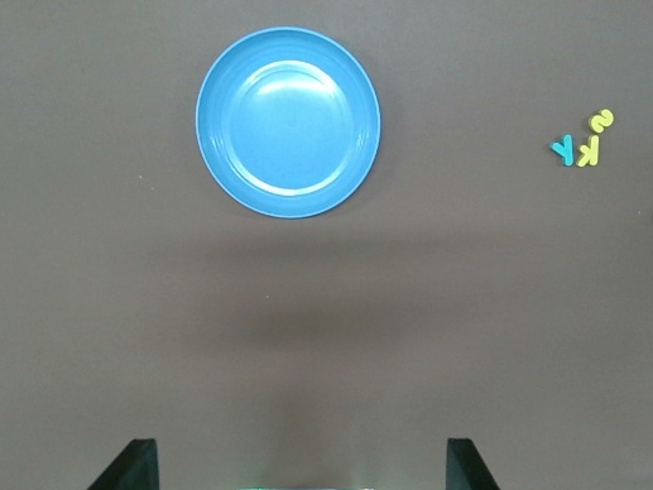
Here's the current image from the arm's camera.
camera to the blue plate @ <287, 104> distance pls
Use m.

Roughly 0.532 meters.

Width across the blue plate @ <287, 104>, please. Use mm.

I'd say 197 millimeters.

